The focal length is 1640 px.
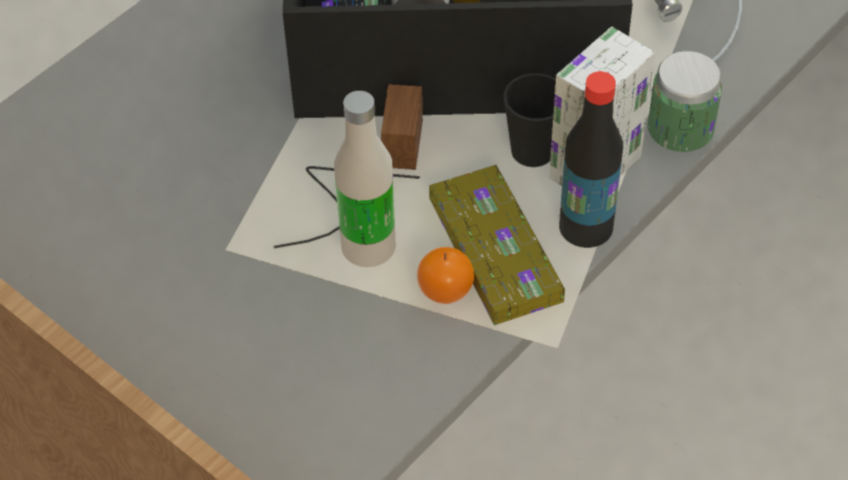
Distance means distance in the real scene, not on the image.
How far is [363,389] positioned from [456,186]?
0.878ft

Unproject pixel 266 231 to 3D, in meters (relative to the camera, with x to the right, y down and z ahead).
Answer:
(-0.174, -0.009, 1.815)

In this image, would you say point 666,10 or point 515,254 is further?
point 666,10

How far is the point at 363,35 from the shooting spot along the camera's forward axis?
181.2 centimetres

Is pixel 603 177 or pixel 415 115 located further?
pixel 415 115

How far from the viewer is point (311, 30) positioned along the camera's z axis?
1804mm

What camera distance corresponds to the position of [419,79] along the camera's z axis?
6.131 feet

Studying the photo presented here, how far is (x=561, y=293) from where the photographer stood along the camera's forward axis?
1734 millimetres

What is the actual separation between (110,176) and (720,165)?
1534 mm

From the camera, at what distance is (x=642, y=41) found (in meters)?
1.985

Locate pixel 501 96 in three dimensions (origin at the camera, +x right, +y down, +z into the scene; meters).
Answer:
(0.089, -0.165, 1.894)

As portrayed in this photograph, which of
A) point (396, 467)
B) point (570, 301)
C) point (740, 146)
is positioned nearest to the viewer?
point (396, 467)

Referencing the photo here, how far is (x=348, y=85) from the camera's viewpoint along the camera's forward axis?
1.875 meters

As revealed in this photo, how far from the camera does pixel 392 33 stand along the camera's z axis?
1.810m

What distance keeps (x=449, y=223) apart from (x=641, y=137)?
0.243 meters

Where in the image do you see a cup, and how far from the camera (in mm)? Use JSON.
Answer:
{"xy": [530, 118], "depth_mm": 1790}

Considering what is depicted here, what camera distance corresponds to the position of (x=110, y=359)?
171.5 cm

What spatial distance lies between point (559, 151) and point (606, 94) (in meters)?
0.191
